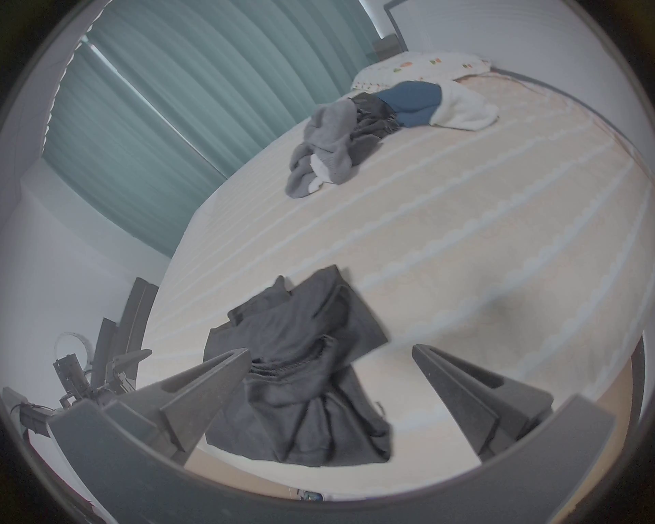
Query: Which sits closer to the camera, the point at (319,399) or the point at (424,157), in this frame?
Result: point at (319,399)
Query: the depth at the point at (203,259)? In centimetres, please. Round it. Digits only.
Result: 54
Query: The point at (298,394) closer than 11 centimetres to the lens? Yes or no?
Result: no
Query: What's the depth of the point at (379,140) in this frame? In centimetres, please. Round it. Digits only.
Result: 33
